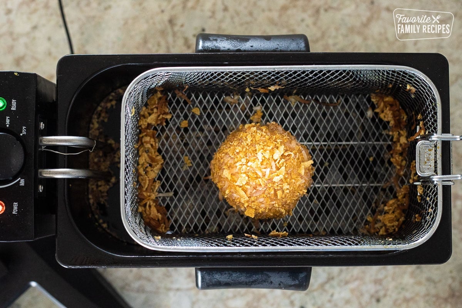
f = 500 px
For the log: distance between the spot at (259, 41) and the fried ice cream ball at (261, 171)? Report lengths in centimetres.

9.6 cm

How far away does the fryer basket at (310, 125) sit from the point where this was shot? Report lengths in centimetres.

40.3 cm

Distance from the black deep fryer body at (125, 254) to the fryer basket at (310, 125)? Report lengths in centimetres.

17.6 cm

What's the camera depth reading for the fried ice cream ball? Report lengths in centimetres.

34.3 cm

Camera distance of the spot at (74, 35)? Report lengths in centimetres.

43.5 cm

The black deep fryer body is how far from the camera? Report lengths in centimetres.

34.7 cm

